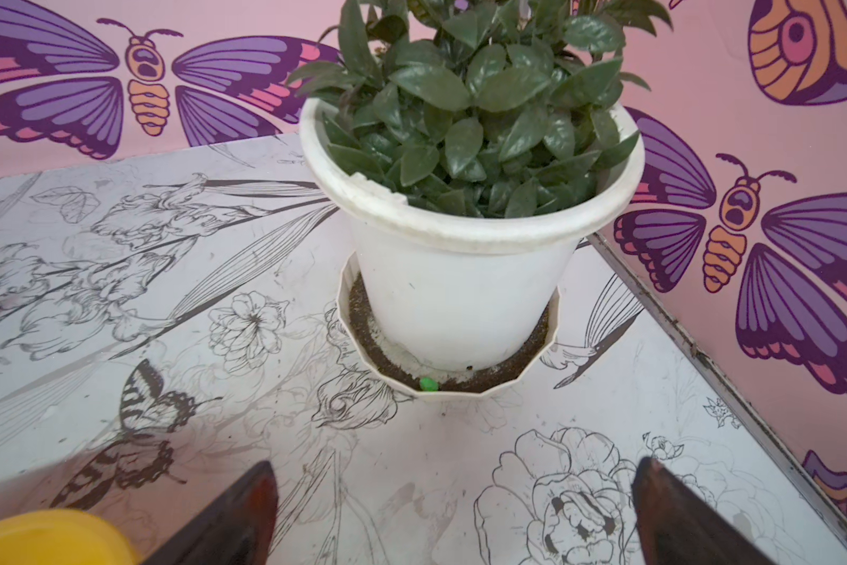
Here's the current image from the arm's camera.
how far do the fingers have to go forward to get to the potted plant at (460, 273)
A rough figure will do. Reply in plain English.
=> Around 8 centimeters to go.
